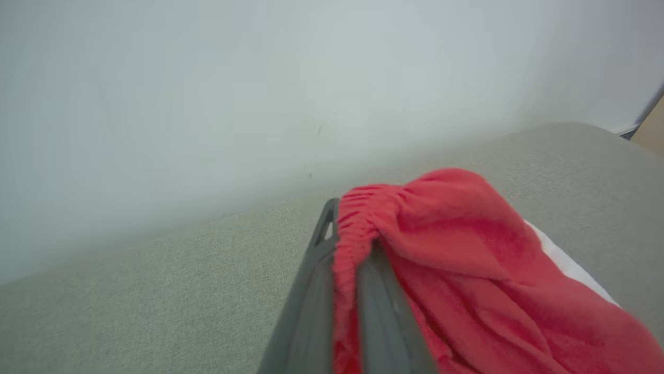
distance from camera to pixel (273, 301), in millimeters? Around 213 millimeters.
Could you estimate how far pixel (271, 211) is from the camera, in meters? Around 0.307 meters.
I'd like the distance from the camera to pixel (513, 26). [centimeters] Around 47.1 centimeters.
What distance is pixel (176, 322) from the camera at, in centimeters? Around 20.0 centimeters.
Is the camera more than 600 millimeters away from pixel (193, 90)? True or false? False.
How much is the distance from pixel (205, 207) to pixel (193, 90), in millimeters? Around 204 millimeters.
